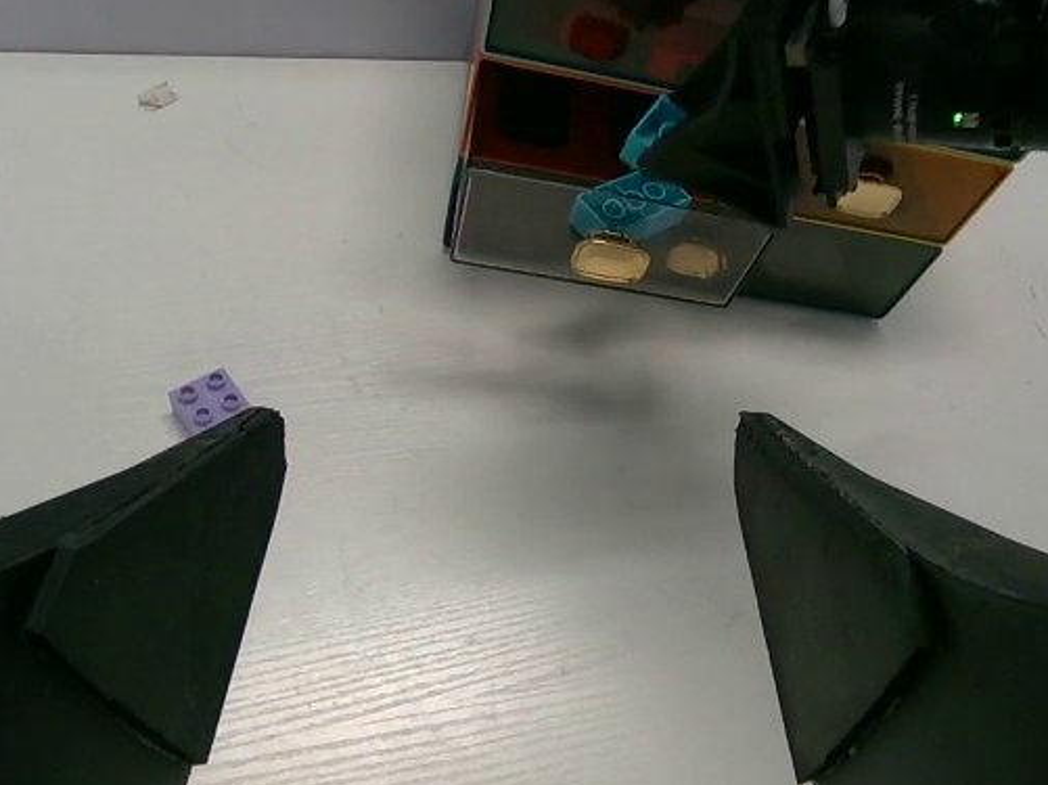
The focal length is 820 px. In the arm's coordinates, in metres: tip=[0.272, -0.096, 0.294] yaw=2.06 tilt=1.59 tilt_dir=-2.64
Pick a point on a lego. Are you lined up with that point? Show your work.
Lego: at (208, 400)
Going straight down, the gripper lands at: (375, 782)
Error right in the picture ≈ -0.113 m
Error up in the picture ≈ 0.170 m
Picture right, in the arm's axes = (cos(yaw), sin(yaw)) = (cos(2.06), sin(2.06)) = (-0.470, 0.883)
Picture up, in the arm's axes = (-sin(yaw), cos(yaw)) = (-0.883, -0.470)
Move = error right × picture right + error up × picture up = -0.113 × (-0.470, 0.883) + 0.170 × (-0.883, -0.470) = (-0.097, -0.180) m
Target = tip + move = (0.272, -0.096) + (-0.097, -0.180) = (0.175, -0.276) m
Distance to move = √((-0.097)² + (-0.180)²) = 0.204 m
Lined up (within 0.02 m)? 0.204 ≥ 0.02, so no
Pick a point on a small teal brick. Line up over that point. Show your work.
Small teal brick: at (636, 204)
Going straight down, the gripper lands at: (375, 782)
Error right in the picture ≈ 0.088 m
Error up in the picture ≈ 0.241 m
Picture right, in the arm's axes = (cos(yaw), sin(yaw)) = (cos(2.06), sin(2.06)) = (-0.470, 0.883)
Picture up, in the arm's axes = (-sin(yaw), cos(yaw)) = (-0.883, -0.470)
Move = error right × picture right + error up × picture up = 0.088 × (-0.470, 0.883) + 0.241 × (-0.883, -0.470) = (-0.254, -0.036) m
Target = tip + move = (0.272, -0.096) + (-0.254, -0.036) = (0.018, -0.132) m
Distance to move = √((-0.254)² + (-0.036)²) = 0.257 m
Lined up to begin with (within 0.02 m)? 0.257 ≥ 0.02, so no
